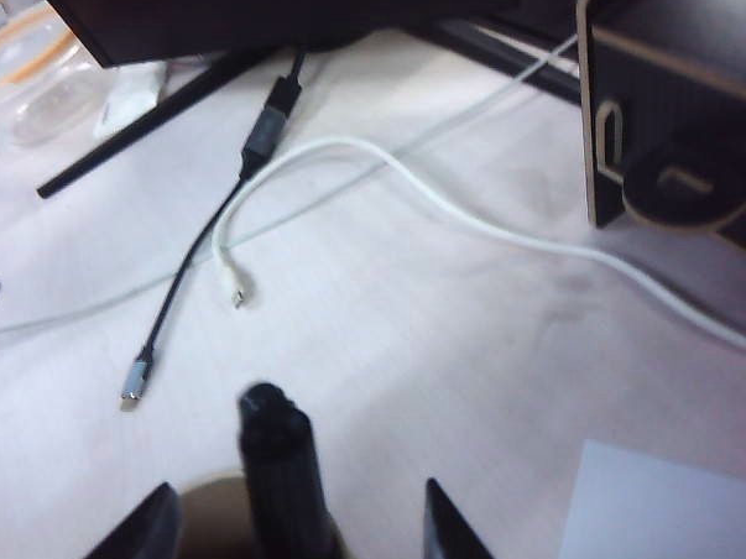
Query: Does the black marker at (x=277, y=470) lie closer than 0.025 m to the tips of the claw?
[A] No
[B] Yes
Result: B
